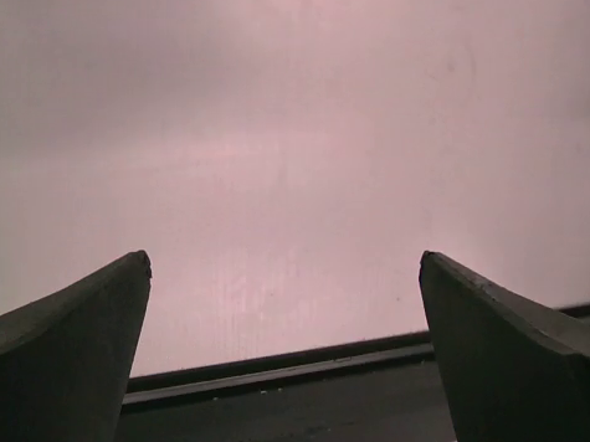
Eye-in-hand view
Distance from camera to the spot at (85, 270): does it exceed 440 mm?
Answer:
nope
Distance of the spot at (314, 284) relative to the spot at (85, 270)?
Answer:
About 162 mm apart.
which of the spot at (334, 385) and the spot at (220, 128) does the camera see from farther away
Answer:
The spot at (334, 385) is further away.
